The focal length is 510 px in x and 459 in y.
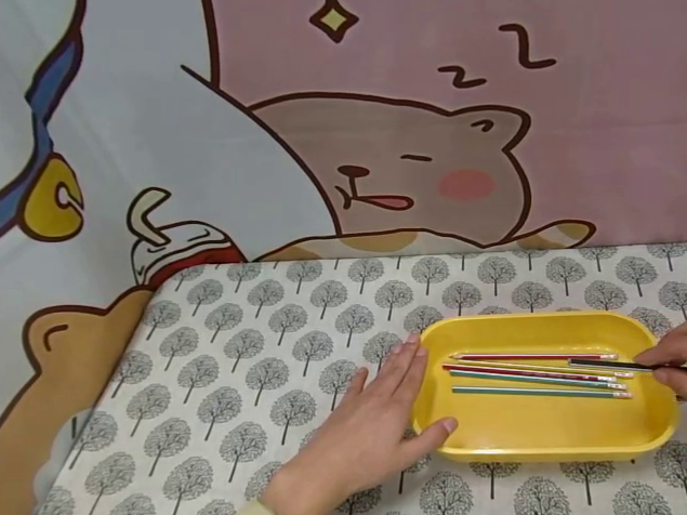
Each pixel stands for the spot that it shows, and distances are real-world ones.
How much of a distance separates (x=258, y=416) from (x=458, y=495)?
241 millimetres

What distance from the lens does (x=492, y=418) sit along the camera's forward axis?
0.49m

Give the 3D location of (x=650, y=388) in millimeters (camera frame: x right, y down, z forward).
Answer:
(316, 150, 473)

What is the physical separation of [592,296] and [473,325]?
0.536 feet

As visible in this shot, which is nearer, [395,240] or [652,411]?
[652,411]

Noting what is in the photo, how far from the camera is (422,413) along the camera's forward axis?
0.52 m

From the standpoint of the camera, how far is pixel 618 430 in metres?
0.45

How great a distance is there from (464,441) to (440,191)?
0.31m

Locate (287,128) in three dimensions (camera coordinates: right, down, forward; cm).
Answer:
(-5.6, -14.8, 56.0)

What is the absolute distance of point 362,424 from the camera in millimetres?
430

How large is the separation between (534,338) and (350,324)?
22.9 cm

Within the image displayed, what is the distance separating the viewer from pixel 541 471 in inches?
17.79

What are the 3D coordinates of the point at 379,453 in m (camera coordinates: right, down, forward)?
(0.029, 0.180, 0.413)

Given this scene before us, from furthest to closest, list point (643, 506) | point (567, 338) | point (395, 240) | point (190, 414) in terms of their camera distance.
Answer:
1. point (395, 240)
2. point (190, 414)
3. point (567, 338)
4. point (643, 506)

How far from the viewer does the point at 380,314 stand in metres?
0.65

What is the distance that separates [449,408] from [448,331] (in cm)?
9.4

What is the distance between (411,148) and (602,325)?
0.30 metres

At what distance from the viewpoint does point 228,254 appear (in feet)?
2.55

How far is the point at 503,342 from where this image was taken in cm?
54.9

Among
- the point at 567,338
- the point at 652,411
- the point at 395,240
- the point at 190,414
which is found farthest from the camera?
the point at 395,240

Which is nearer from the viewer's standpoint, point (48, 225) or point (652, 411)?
point (652, 411)

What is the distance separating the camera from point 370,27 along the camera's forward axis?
452 millimetres

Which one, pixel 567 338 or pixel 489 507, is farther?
pixel 567 338
